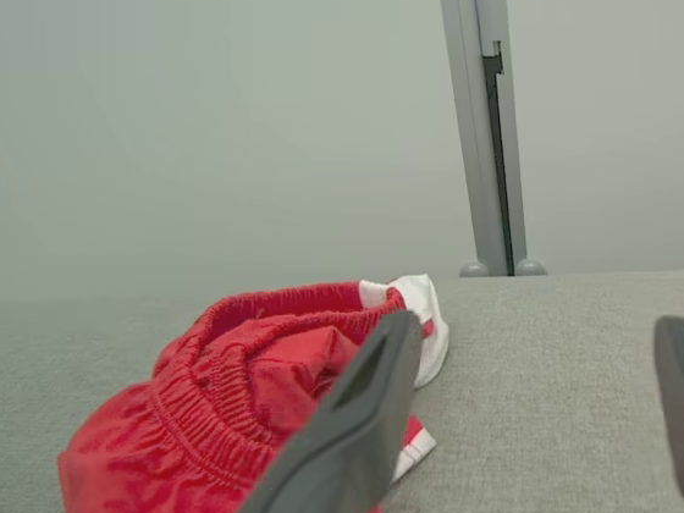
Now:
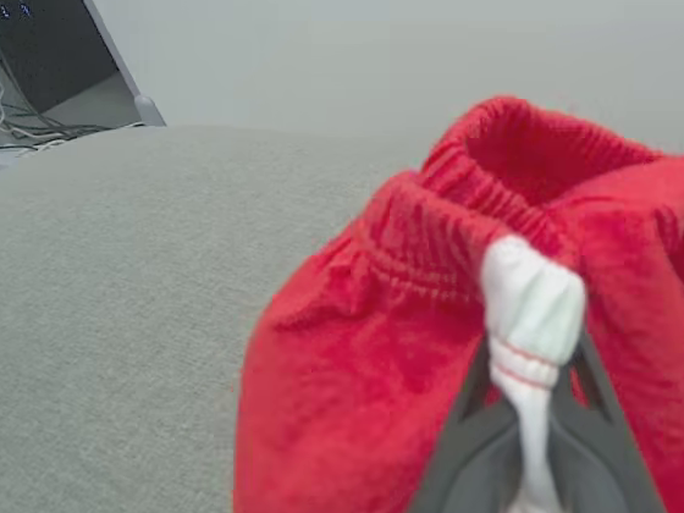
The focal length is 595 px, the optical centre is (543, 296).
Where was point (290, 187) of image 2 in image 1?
[49, 340]
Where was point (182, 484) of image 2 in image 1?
out of view
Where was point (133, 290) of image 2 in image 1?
out of view
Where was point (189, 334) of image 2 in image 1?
out of view
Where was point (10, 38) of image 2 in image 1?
out of view
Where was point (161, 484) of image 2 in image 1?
out of view
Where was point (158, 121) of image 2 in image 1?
out of view
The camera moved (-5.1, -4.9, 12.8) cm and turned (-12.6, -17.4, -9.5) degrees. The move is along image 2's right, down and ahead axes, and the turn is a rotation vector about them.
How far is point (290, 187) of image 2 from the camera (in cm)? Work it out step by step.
In image 1: (49, 340)
Lens distortion: too large to triangulate
Depth by eye: about 36.2 cm
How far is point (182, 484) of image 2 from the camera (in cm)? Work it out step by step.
In image 1: out of view, so can't triangulate
Depth by eye: about 19.1 cm
